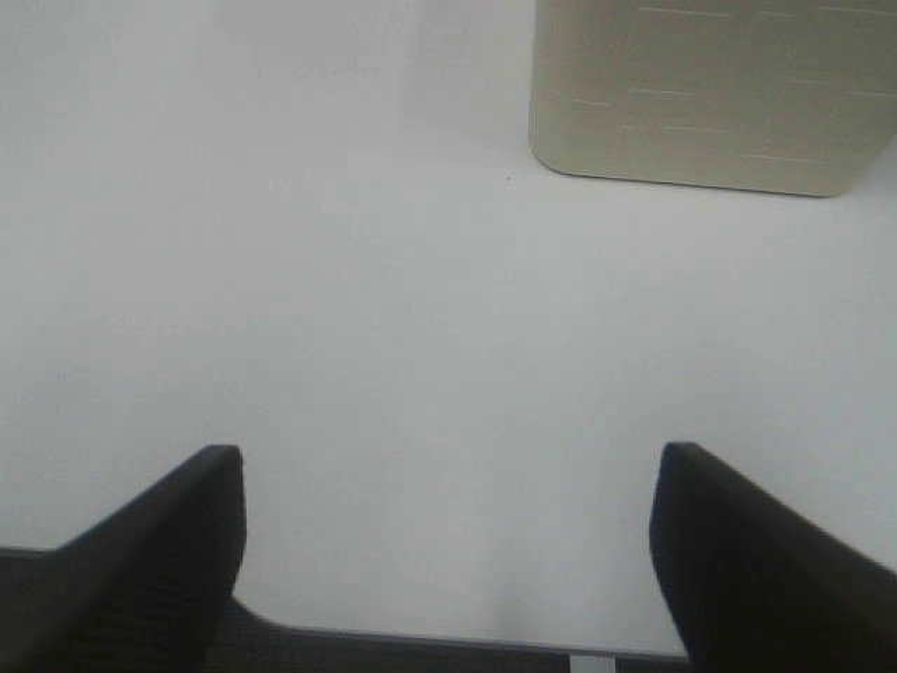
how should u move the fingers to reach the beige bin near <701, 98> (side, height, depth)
Approximately 14.6 centimetres right, 4.3 centimetres up and 30.2 centimetres forward.
